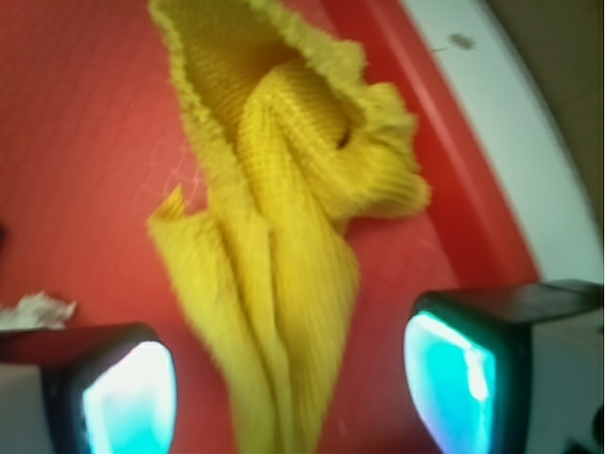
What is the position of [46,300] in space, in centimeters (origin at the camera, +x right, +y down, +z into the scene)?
(-8.1, 2.3, 9.9)

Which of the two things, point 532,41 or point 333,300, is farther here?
point 532,41

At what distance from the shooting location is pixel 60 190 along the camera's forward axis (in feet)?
0.342

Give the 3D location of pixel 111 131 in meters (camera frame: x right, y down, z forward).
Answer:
(-0.061, -0.035, 0.105)

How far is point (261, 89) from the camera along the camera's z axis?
0.241 feet

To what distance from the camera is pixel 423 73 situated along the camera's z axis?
0.088 m

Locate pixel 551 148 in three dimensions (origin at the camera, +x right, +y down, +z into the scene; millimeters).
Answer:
(99, -31, 108)

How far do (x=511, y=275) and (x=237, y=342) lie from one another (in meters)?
0.078

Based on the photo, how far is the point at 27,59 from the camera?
108 mm

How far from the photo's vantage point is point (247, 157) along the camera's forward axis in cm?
7.2

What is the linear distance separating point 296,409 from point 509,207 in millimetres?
82

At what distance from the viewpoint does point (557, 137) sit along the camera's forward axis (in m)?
0.108

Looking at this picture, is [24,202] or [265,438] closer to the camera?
[265,438]

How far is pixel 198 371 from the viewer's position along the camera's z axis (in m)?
0.100

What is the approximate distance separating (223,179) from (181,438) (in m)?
0.087

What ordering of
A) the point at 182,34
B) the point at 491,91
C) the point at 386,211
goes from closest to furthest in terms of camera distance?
1. the point at 182,34
2. the point at 386,211
3. the point at 491,91

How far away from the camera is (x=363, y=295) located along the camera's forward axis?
99mm

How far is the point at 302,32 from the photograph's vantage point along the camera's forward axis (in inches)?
2.73

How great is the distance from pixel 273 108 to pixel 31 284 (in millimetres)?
102

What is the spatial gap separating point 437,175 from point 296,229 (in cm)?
5.1

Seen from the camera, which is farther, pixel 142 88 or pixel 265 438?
pixel 142 88

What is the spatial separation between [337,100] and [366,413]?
9.4 cm

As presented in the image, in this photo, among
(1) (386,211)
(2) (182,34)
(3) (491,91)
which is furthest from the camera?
(3) (491,91)
